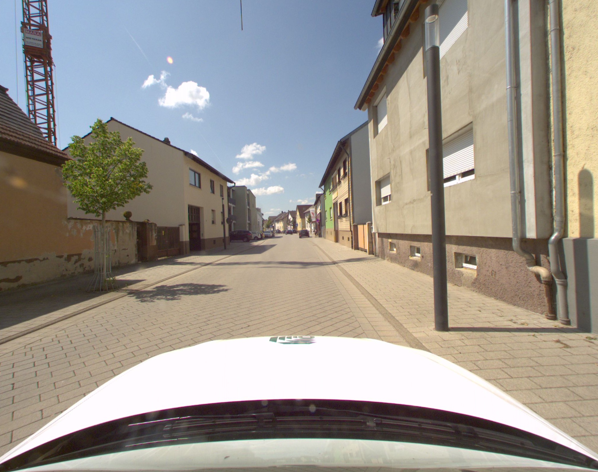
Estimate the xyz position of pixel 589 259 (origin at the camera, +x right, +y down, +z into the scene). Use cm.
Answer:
(353, 28, 353)

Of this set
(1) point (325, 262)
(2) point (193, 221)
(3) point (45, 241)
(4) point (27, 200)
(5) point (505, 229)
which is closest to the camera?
(5) point (505, 229)

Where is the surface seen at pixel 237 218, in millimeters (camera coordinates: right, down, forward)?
(-12196, -3449, 53740)

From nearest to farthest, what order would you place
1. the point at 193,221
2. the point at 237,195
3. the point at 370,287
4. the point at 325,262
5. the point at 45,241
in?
the point at 370,287 → the point at 45,241 → the point at 325,262 → the point at 193,221 → the point at 237,195

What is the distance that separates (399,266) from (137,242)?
42.4 feet

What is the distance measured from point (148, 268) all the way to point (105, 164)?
5338 millimetres

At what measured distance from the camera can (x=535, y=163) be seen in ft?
13.7

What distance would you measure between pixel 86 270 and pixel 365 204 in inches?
599

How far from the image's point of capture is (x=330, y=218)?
31859 millimetres

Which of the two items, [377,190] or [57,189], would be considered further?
[377,190]

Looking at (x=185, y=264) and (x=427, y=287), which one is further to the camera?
(x=185, y=264)

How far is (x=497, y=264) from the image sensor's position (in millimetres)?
5148

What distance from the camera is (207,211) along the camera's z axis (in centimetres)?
2410

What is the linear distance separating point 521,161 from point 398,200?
17.1 feet

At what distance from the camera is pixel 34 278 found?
27.4 feet

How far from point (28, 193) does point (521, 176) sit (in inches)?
486

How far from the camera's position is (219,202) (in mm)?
27540

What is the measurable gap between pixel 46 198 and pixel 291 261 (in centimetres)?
925

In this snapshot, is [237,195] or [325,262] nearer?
[325,262]

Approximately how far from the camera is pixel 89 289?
7450 mm

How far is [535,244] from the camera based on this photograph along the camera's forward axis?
4.34 meters

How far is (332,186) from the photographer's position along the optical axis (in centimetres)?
2810

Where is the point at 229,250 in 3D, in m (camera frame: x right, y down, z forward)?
(-5.72, 1.16, 22.33)
